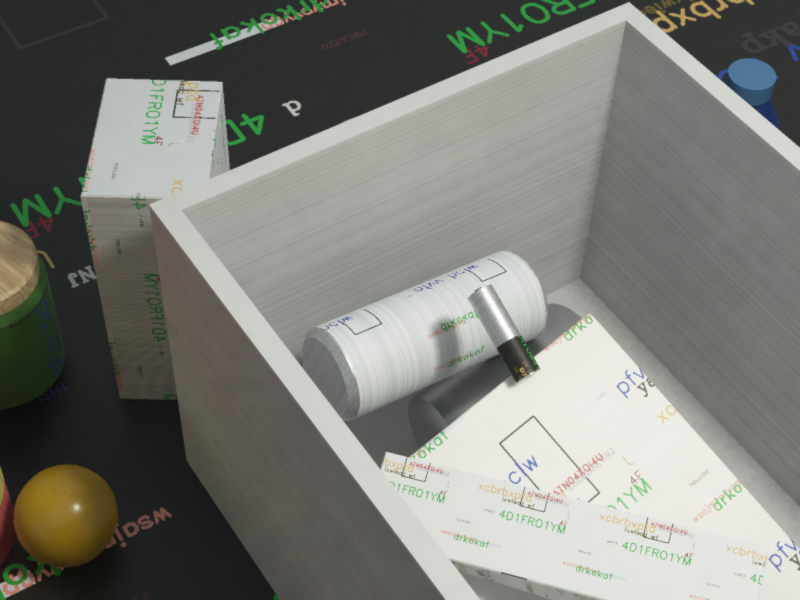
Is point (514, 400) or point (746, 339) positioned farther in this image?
point (746, 339)

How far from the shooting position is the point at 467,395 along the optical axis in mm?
829

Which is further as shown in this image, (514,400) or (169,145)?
(169,145)

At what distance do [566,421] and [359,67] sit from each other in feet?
1.513

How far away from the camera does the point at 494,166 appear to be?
33.33 inches

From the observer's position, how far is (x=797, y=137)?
1088 mm

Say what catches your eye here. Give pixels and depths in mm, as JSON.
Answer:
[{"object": "battery", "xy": [503, 333], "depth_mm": 744}, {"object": "can", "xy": [419, 335], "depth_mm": 783}]

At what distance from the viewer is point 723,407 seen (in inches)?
35.55

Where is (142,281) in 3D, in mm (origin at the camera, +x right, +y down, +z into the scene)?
(-145, -10, 834)

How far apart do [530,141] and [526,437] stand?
7.57 inches

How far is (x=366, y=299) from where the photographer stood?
863 millimetres

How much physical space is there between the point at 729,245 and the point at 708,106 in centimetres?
8.3

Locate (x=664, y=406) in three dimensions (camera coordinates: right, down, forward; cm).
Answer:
(13.4, 5.4, 75.5)

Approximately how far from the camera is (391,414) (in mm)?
913

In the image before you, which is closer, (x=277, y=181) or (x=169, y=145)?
(x=277, y=181)

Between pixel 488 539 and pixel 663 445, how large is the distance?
0.110 meters

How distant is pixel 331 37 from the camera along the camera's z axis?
114.8 cm

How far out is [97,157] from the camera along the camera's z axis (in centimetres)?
80.1
